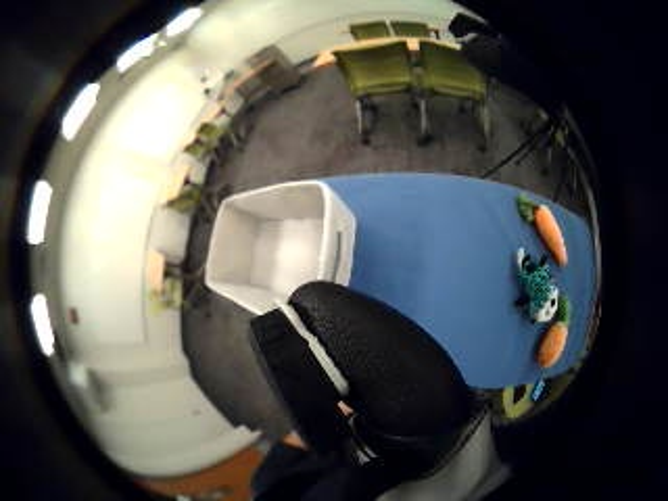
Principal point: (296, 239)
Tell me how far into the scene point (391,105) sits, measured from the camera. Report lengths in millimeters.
Looking through the camera, point (391,105) is about 1152 mm away.

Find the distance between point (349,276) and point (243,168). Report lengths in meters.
The Euclidean distance from point (349,276) to point (243,168) measures 2.278 m.

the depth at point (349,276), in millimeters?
The distance from the camera to point (349,276) is 340 mm.

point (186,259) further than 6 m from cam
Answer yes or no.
No

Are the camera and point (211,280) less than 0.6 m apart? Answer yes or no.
Yes

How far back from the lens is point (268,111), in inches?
In this image, the depth of point (268,111) is roughly 91.0 in.

